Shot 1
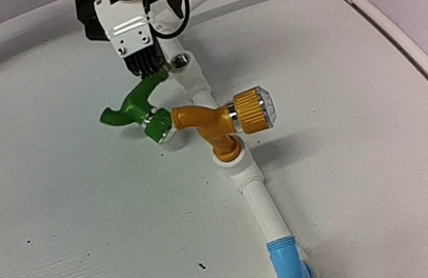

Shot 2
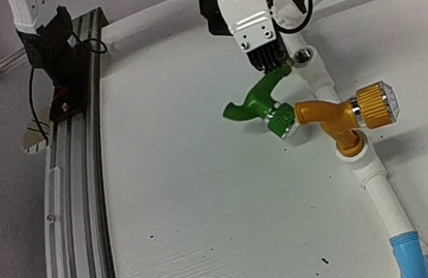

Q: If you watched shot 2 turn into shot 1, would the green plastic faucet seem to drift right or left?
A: Left
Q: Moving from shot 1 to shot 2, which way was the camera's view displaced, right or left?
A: Left
